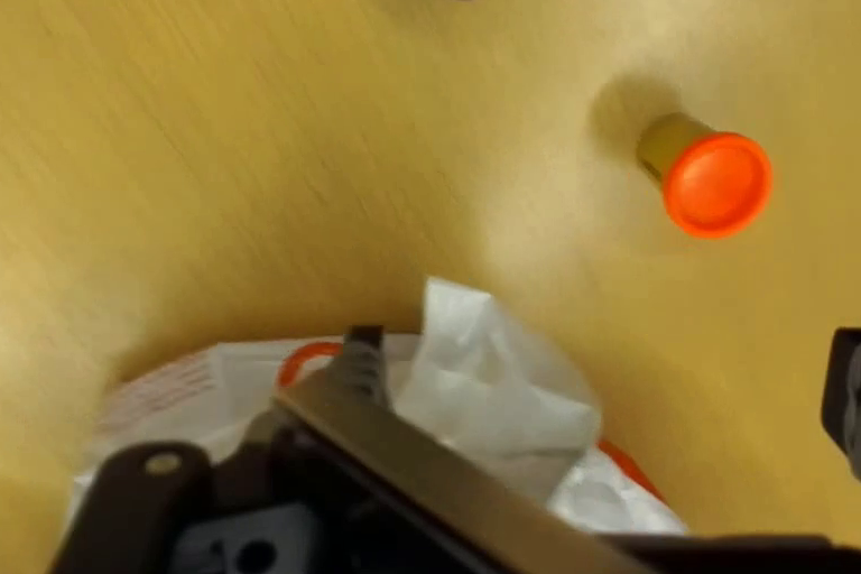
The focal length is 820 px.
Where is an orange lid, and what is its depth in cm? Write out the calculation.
Pixel: (719, 186)
Endpoints: (678, 225), (758, 145)
Apparent size = sqrt((758 - 678)**2 + (225 - 145)**2) = 113 px
Physical size ~ 5.0 cm
Distance from the camera = focal length * physical size / apparent size = 820 * 5.0 / 113 = 36.3 cm
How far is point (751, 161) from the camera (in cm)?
37.6
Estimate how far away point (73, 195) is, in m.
0.380
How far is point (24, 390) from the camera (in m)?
0.419
